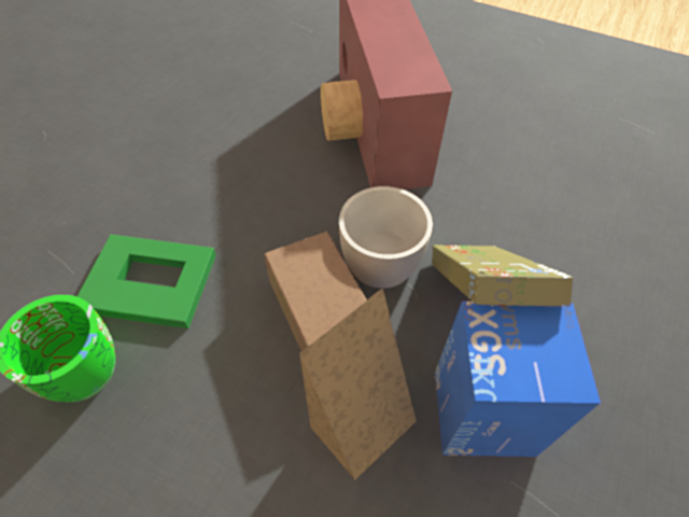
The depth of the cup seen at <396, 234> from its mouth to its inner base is 3.6 centimeters.
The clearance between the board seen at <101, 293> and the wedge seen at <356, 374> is 9.4 centimeters.
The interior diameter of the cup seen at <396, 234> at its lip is 4.9 centimeters.
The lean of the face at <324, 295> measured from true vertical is 90 deg.
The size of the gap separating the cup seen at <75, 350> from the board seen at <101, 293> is 1.3 centimeters.
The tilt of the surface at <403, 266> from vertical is 3 deg.
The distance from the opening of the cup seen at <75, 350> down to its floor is 3.5 centimeters.
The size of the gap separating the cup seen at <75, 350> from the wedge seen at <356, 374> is 10.9 centimeters.
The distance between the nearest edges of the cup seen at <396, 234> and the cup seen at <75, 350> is 13.6 centimeters.
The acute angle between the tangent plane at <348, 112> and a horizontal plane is 56 deg.
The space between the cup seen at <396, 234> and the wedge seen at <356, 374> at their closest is 5.2 centimeters.
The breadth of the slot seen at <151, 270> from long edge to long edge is 2.0 centimeters.
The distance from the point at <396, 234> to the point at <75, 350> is 20.3 centimeters.
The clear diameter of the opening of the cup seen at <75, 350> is 4.1 centimeters.
